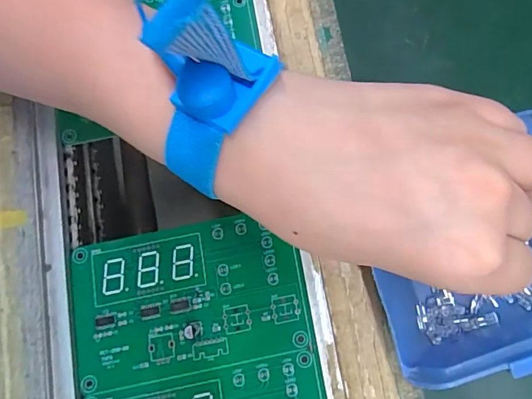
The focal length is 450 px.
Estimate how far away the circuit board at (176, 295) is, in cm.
24.3
